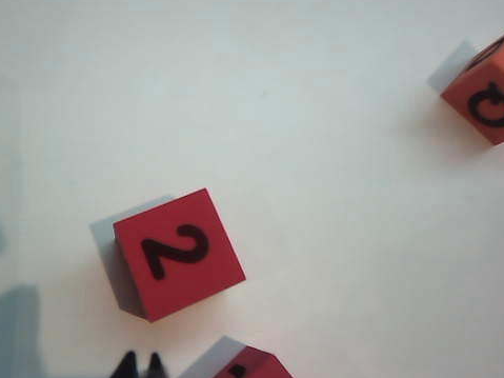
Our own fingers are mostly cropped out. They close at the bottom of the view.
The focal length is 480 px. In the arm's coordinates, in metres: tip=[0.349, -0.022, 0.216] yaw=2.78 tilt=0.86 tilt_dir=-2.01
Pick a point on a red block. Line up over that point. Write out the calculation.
Red block: at (180, 257)
Spot straight below the gripper: (137, 360)
Error right in the image ~ 0.017 m
Error up in the image ~ 0.047 m
Image right, in the arm's axes = (cos(yaw), sin(yaw)) = (cos(2.78), sin(2.78)) = (-0.935, 0.354)
Image up, in the arm's axes = (-sin(yaw), cos(yaw)) = (-0.354, -0.935)
Move = error right * image right + error up * image up = 0.017 * (-0.935, 0.354) + 0.047 * (-0.354, -0.935) = (-0.033, -0.038) m
Target = tip + move = (0.349, -0.022) + (-0.033, -0.038) = (0.316, -0.060) m
Distance to move = sqrt((-0.033)**2 + (-0.038)**2) = 0.050 m
Already lined up (within 0.02 m)? 0.050 >= 0.02, so no
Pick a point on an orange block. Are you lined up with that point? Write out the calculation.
Orange block: at (481, 94)
Spot straight below the gripper: (137, 360)
Error right in the image ~ 0.212 m
Error up in the image ~ 0.168 m
Image right, in the arm's axes = (cos(yaw), sin(yaw)) = (cos(2.78), sin(2.78)) = (-0.935, 0.354)
Image up, in the arm's axes = (-sin(yaw), cos(yaw)) = (-0.354, -0.935)
Move = error right * image right + error up * image up = 0.212 * (-0.935, 0.354) + 0.168 * (-0.354, -0.935) = (-0.258, -0.082) m
Target = tip + move = (0.349, -0.022) + (-0.258, -0.082) = (0.091, -0.104) m
Distance to move = sqrt((-0.258)**2 + (-0.082)**2) = 0.271 m
Lined up (within 0.02 m)? 0.271 >= 0.02, so no
